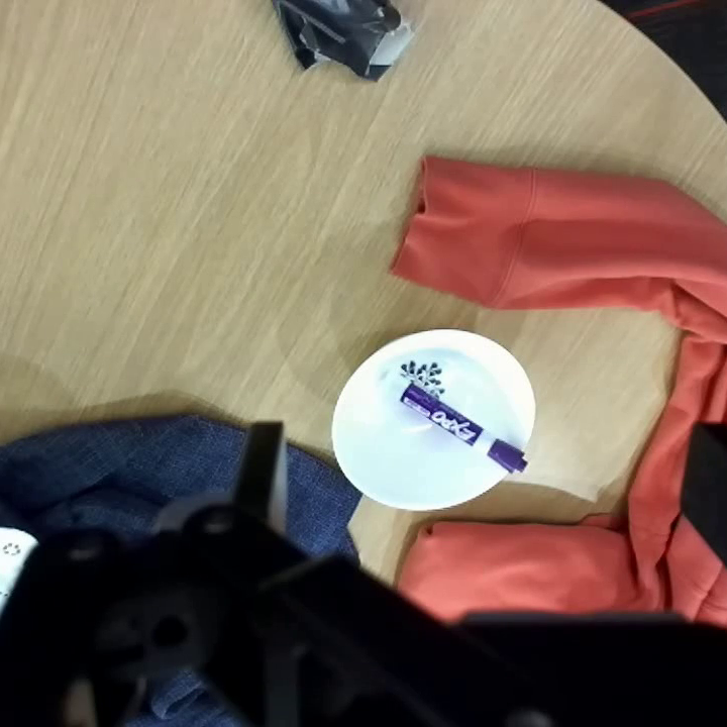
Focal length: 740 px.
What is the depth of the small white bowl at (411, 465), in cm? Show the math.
True span ≈ 15.2 cm
Edge pixels: (334, 452), (531, 387)
Span in pixels = √((531 − 334)² + (452 − 387)²) = 207 px
Depth = focal length × true span / span in pixels = 740 × 15.2 / 207 = 54.3 cm
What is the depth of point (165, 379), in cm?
55.2
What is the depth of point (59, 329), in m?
0.521
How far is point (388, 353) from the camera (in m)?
0.555
